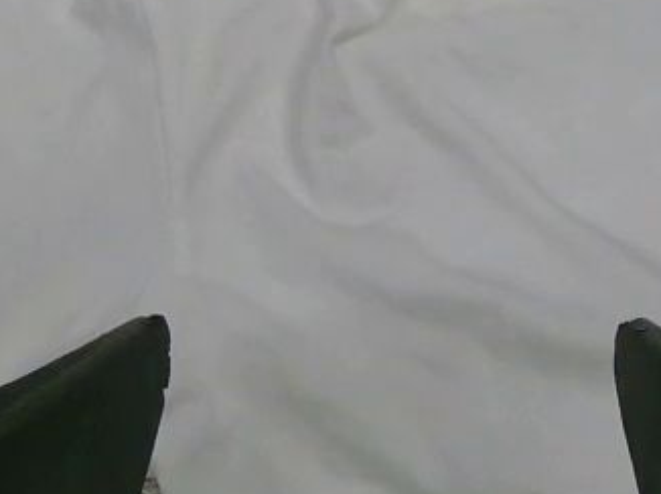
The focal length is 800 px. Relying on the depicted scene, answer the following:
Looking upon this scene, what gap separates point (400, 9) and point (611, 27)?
0.107 meters

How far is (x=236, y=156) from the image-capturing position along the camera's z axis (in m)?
0.349

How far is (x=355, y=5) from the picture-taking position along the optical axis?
1.164 feet

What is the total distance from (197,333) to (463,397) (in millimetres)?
118

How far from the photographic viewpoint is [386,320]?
34.8cm

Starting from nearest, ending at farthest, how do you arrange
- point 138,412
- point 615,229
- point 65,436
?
1. point 65,436
2. point 138,412
3. point 615,229

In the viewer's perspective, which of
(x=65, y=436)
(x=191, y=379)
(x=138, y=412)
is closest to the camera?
(x=65, y=436)

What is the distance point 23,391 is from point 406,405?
0.819 ft

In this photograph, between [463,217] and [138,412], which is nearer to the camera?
[138,412]

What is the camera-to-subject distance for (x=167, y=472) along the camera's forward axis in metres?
0.334

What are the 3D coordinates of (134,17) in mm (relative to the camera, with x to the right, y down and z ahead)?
(-82, -98, 347)

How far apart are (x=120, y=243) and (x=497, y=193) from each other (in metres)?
0.166

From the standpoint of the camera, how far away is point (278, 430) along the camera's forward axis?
339 millimetres

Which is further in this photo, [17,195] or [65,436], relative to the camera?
[17,195]

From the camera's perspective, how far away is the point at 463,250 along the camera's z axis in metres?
0.356

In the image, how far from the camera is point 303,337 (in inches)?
13.53

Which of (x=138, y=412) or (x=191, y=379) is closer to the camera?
(x=138, y=412)

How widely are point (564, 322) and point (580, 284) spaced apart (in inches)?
0.78

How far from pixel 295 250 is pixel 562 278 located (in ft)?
0.404

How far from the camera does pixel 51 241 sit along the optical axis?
33.7cm

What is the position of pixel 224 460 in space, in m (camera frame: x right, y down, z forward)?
(-0.043, 0.088, 0.336)

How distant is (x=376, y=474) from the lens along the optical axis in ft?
1.118

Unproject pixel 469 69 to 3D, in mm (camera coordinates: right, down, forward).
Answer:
(65, -83, 367)
